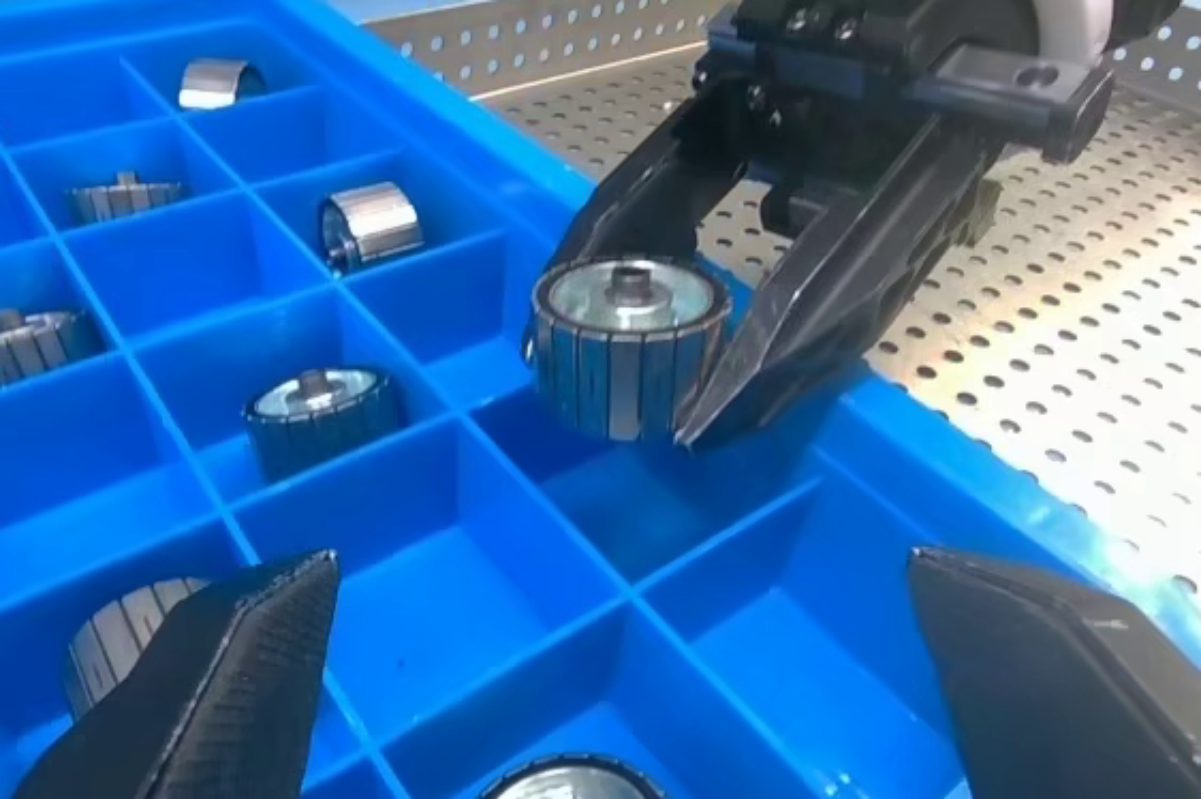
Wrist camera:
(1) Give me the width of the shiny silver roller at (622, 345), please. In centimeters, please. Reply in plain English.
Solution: I'd put it at 3.6 cm.
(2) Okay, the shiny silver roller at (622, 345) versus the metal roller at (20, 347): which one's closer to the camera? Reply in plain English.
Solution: Pretty sure it's the shiny silver roller.
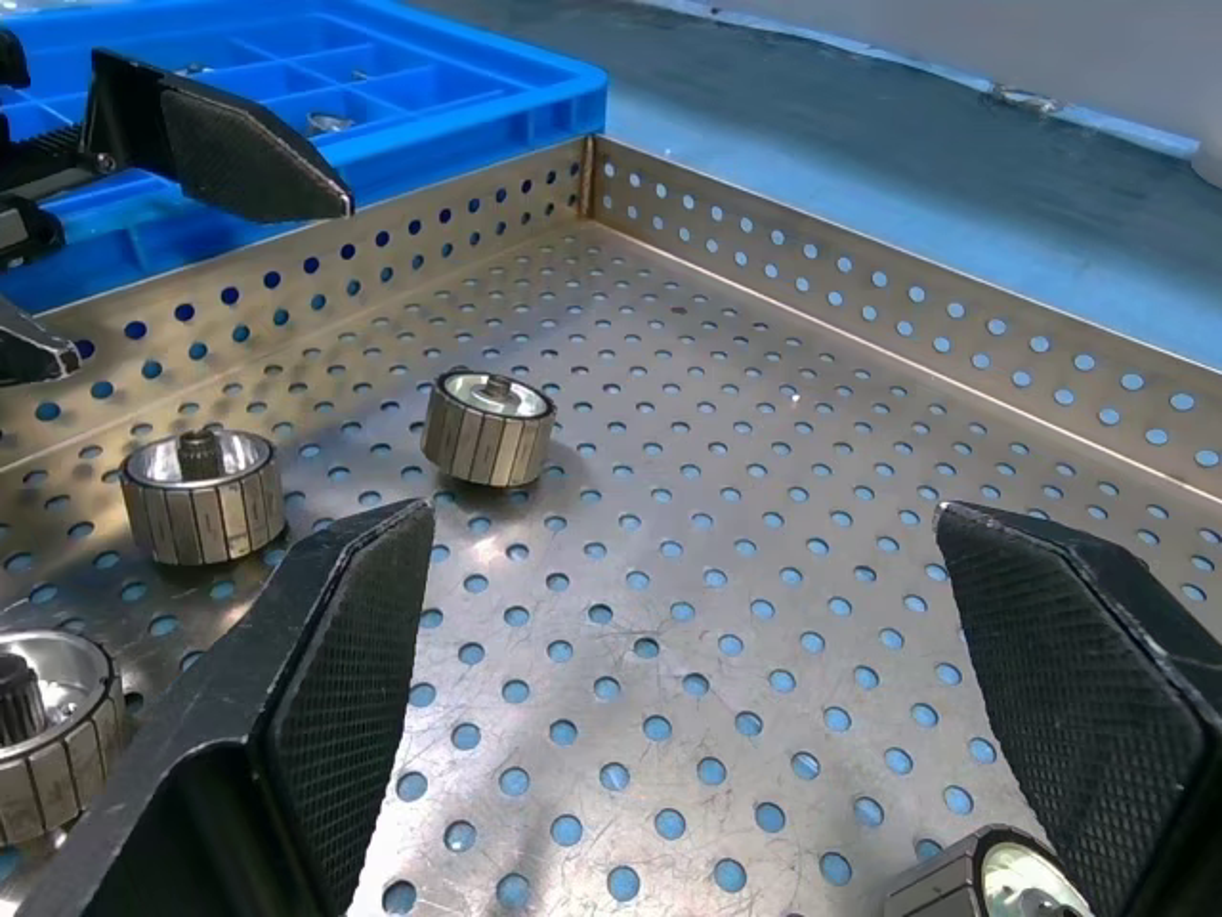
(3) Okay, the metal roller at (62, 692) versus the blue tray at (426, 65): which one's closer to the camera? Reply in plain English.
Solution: Pretty sure it's the metal roller.
